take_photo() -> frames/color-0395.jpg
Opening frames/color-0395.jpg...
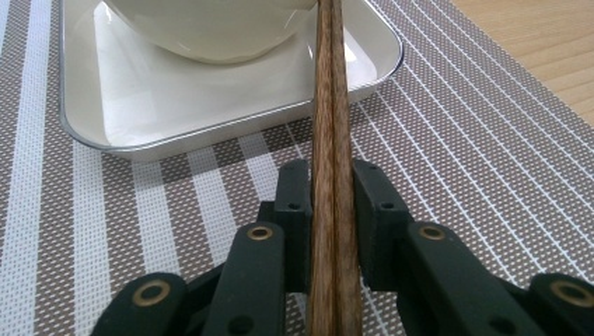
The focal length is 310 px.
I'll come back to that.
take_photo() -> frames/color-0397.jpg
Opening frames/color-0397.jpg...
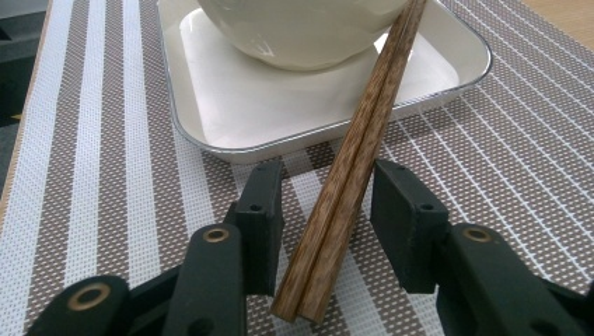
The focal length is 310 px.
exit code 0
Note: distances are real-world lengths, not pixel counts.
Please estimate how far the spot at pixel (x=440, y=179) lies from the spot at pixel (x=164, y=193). 4.7 in
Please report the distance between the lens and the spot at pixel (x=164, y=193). 5.1 in
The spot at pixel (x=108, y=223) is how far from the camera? 4.9 in
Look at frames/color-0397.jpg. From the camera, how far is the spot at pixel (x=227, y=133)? 5.7 in
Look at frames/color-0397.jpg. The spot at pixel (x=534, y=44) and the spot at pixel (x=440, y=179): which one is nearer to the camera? the spot at pixel (x=440, y=179)
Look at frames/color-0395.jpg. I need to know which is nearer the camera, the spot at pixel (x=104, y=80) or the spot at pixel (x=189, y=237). the spot at pixel (x=189, y=237)
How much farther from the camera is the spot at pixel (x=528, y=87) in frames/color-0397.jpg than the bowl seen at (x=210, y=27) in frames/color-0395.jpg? 1.4 in
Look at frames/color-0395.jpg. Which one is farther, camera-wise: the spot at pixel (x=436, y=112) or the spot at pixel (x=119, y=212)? the spot at pixel (x=436, y=112)
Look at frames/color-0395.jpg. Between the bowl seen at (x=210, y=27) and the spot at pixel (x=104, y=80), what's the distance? 2.7 in
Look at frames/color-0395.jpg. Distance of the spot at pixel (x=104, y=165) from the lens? 5.1 in
